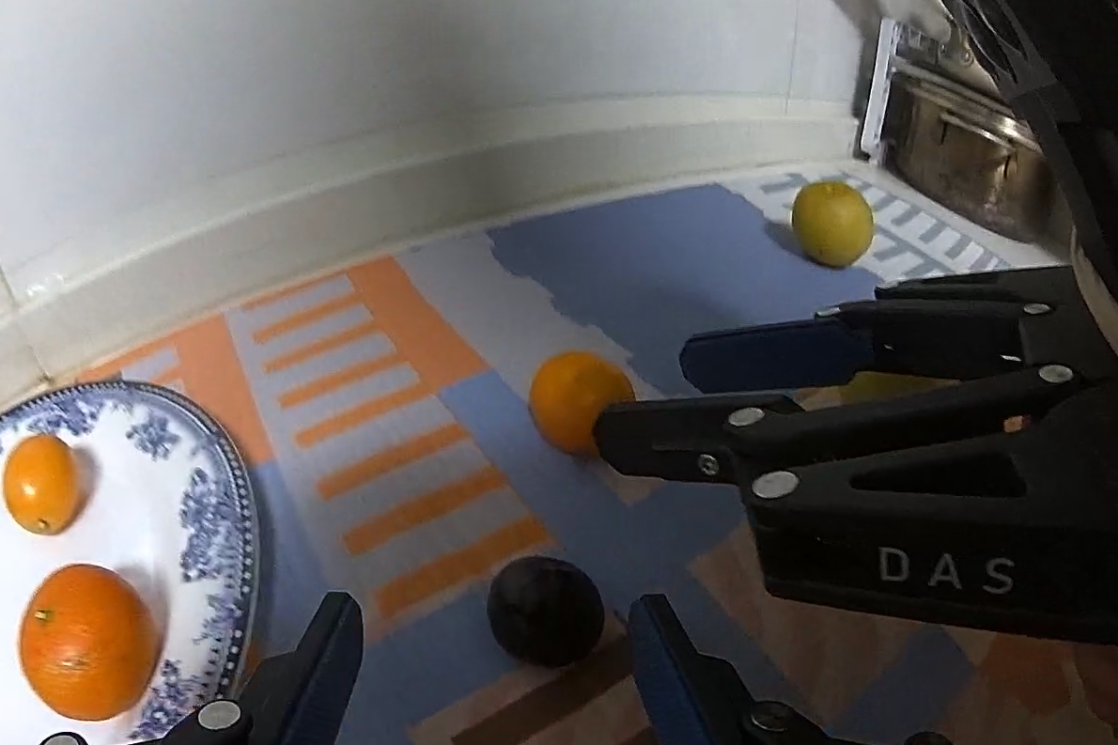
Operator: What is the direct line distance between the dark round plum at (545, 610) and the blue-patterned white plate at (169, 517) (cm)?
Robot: roughly 11.9cm
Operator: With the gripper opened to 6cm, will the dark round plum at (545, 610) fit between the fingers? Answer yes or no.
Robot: yes
